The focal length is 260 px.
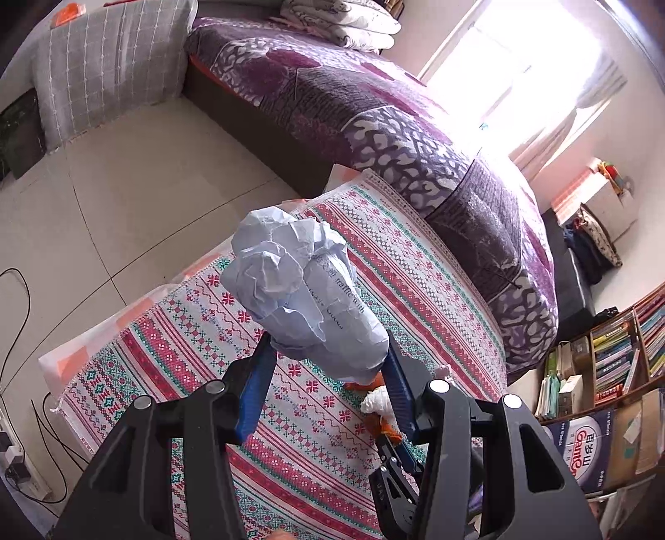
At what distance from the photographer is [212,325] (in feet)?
0.862

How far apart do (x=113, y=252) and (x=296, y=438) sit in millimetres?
588

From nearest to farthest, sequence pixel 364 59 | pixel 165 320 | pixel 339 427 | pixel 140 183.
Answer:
pixel 165 320, pixel 339 427, pixel 140 183, pixel 364 59

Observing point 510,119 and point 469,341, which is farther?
point 510,119

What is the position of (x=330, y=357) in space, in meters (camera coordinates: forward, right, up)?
(0.091, 0.001, -0.030)

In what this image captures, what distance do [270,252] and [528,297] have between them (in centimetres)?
67.0

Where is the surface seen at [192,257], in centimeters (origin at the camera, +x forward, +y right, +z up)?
(55.3, -32.4, 4.2)

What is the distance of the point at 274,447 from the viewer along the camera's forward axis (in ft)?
0.748

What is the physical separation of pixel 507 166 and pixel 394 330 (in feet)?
4.580

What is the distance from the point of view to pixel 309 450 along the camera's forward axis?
241 millimetres

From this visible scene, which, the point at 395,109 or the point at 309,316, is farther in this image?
the point at 395,109

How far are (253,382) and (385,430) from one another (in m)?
0.259

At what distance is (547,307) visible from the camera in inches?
19.55

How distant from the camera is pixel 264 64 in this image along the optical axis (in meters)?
0.542

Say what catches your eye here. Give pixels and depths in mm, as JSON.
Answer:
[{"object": "patterned tablecloth", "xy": [290, 415], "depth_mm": 254}, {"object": "tissue", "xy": [375, 403], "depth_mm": 269}]

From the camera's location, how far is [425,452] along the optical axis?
0.951 feet

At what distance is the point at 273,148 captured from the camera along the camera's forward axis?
0.699 meters

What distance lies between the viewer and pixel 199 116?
0.780m
